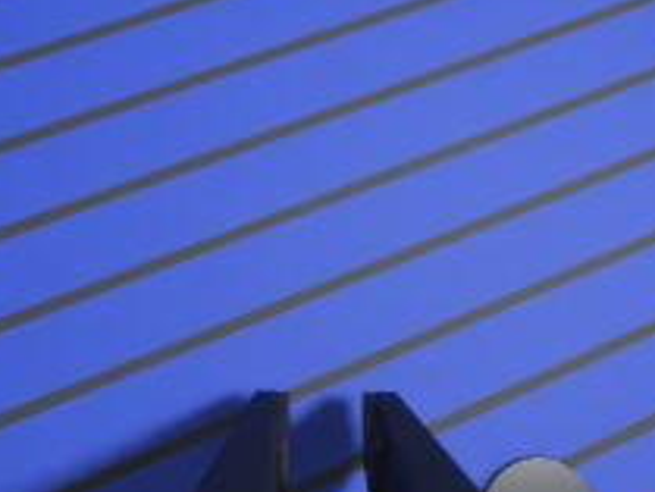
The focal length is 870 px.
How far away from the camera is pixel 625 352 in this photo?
19.6 centimetres

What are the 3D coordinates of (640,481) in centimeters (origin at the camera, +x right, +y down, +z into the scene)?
(6.5, 4.8, 19.3)

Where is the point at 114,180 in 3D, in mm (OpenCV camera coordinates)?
(-44, -14, 180)

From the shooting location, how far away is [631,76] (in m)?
0.20

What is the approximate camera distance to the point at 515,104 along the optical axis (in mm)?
198

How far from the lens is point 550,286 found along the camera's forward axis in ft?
0.64

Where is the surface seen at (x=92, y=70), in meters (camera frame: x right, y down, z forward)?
(-0.050, -0.037, 0.181)

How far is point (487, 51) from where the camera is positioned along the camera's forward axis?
0.20 metres

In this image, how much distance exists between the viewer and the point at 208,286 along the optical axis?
0.18m

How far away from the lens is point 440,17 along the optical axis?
19.8 cm

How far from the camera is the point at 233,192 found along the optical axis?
18.4cm

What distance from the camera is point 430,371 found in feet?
0.62
